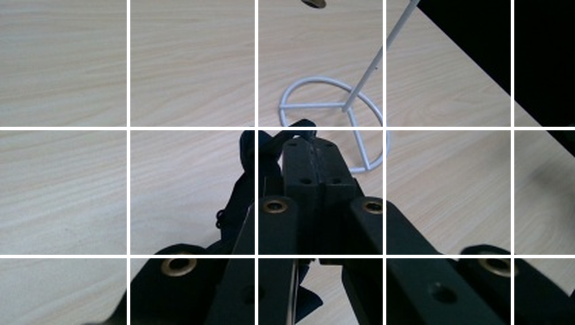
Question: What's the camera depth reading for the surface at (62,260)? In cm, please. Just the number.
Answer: 19.6

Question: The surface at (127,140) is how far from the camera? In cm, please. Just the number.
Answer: 25.6

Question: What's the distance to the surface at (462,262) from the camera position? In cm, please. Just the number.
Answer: 6.1

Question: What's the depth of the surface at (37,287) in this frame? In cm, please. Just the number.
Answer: 18.5

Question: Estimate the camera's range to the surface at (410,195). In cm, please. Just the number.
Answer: 32.1

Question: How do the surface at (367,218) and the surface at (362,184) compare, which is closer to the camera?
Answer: surface at (367,218)

